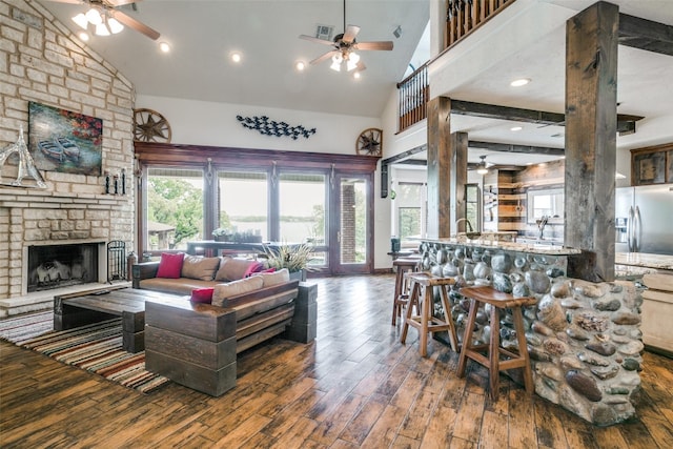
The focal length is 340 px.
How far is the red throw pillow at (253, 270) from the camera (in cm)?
422.7
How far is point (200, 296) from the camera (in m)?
2.691
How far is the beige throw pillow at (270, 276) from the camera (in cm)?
332.0
